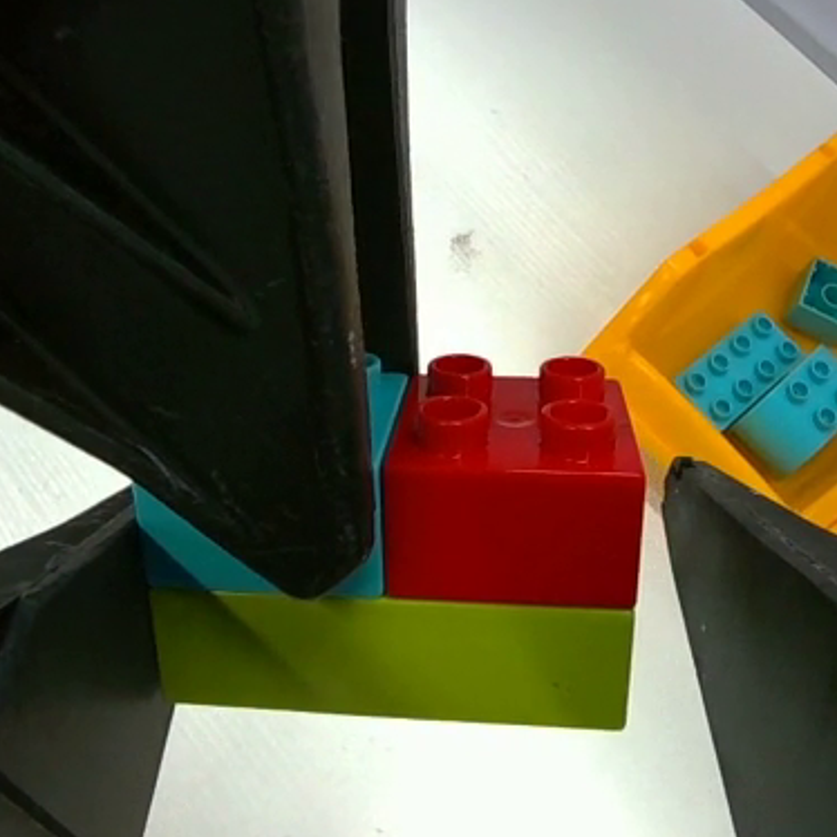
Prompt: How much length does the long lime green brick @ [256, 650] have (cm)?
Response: 6.4

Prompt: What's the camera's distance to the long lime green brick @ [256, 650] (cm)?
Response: 11.7

